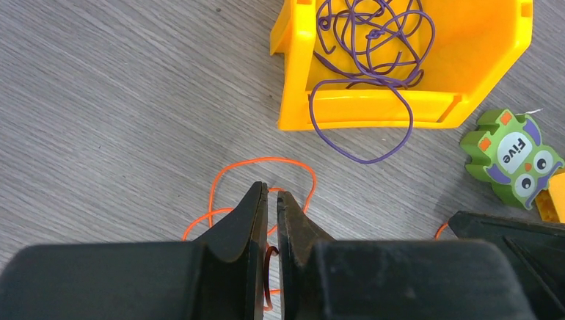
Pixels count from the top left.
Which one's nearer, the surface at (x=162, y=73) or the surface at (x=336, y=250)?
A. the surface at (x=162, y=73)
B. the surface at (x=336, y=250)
B
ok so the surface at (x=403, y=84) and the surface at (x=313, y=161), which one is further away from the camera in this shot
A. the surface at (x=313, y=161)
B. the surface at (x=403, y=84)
A
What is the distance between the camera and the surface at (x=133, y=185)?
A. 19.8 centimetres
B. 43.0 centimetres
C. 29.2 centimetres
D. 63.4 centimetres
A
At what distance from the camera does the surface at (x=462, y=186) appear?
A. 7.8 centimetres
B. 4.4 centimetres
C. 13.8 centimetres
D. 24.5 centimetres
D
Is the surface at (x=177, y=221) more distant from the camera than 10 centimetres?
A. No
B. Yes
B
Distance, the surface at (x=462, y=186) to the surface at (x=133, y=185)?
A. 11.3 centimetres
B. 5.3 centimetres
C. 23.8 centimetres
C
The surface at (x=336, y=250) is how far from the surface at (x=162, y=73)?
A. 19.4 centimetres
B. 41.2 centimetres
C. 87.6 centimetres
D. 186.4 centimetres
A
